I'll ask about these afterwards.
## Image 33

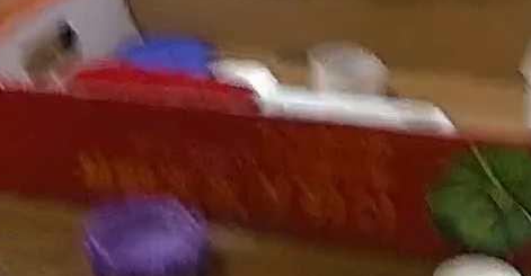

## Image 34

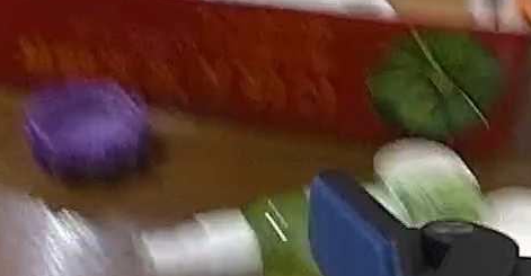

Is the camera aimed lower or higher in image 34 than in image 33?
Lower
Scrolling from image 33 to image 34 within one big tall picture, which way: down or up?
Down
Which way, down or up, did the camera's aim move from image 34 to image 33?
Up
